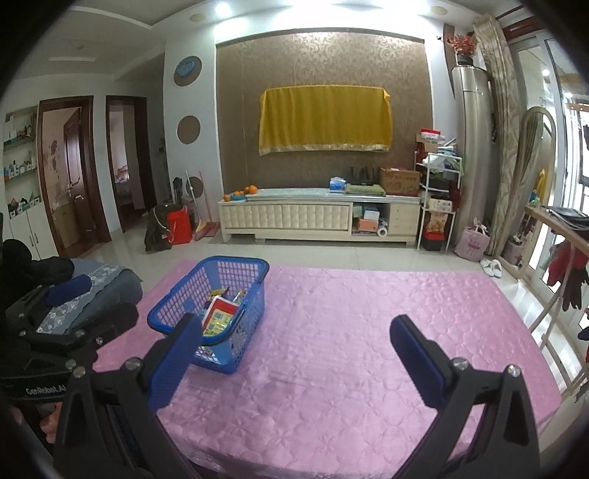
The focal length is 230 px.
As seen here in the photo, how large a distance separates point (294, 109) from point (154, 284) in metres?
1.777

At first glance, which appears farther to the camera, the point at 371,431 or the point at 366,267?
the point at 366,267

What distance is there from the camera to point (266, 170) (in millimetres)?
2003

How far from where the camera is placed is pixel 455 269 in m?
1.393

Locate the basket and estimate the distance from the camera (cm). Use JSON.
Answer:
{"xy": [253, 290], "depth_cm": 41.1}

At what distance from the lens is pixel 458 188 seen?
1409 millimetres

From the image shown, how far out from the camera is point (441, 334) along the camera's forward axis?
0.410m

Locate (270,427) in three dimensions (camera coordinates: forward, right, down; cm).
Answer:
(26.9, -3.9, 27.5)

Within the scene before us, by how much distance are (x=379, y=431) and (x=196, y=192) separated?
7.763ft

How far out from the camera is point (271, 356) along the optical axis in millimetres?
409

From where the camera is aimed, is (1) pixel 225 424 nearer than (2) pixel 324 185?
Yes

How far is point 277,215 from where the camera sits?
1813mm

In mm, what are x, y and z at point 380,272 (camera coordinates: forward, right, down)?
(665, 264, 70)

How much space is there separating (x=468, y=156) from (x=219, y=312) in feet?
6.569

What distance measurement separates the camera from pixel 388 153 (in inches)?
69.29

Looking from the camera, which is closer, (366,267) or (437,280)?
(437,280)

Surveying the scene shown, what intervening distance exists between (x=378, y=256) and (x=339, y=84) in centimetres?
148.8

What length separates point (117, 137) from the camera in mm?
2730
